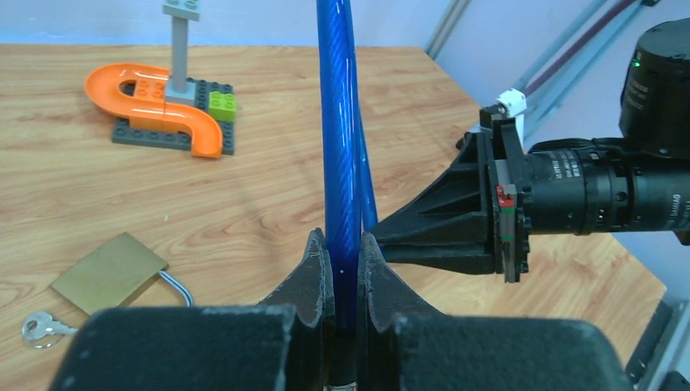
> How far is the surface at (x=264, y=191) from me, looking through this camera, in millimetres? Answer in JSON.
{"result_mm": 417}
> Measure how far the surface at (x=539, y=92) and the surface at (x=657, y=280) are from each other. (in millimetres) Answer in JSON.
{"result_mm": 413}
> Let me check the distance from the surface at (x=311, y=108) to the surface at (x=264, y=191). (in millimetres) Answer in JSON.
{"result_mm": 192}
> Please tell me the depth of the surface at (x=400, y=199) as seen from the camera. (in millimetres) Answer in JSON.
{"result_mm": 496}
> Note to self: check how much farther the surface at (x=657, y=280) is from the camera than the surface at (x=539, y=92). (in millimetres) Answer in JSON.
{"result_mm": 110}
